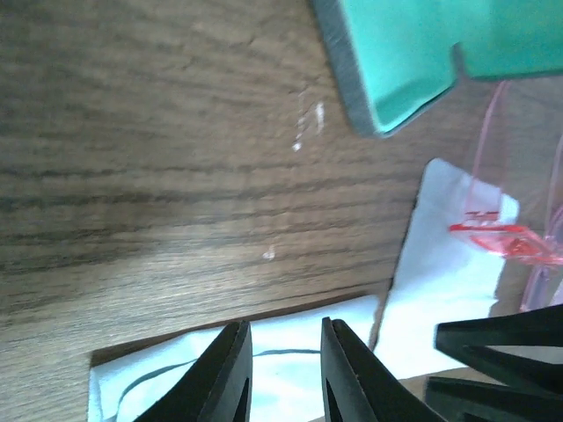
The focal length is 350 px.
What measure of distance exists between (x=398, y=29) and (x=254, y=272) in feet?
0.44

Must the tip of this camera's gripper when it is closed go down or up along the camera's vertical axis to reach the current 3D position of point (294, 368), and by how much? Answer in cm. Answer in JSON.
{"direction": "down", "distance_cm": 3.9}

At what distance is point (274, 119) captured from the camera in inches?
5.44

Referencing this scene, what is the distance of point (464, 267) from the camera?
0.802 feet

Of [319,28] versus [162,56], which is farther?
[319,28]

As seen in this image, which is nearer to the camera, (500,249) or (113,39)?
(113,39)

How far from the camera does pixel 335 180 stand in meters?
0.16

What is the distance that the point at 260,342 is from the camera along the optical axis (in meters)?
0.15

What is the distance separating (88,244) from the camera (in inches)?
4.27

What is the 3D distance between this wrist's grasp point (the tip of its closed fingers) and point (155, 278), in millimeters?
56

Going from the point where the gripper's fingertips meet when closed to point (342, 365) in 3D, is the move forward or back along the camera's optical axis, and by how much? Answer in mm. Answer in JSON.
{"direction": "back", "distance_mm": 26}

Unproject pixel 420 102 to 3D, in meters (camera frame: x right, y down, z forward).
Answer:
(0.064, -0.053, 0.163)

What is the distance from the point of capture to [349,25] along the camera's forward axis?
129 millimetres

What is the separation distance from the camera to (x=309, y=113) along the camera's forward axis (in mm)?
147

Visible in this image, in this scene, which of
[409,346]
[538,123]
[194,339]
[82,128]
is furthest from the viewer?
[538,123]

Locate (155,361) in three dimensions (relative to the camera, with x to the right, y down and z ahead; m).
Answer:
(-0.048, 0.054, 0.126)

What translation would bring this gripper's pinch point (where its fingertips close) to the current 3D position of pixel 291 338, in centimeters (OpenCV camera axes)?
(0.2, 2.4, 6.6)

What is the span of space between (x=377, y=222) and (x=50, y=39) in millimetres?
155

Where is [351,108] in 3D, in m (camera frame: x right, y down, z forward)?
(0.029, -0.047, 0.152)

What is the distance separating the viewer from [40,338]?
10.5 centimetres

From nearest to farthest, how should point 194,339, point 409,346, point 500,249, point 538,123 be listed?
point 194,339 < point 409,346 < point 500,249 < point 538,123

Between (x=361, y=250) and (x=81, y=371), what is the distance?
0.13m

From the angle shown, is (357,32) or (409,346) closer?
(357,32)

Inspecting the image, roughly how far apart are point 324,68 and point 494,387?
0.480 ft

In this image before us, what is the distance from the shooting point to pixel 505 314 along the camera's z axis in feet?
0.99

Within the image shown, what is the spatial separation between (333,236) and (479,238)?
0.395 feet

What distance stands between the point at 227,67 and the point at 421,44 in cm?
11.0
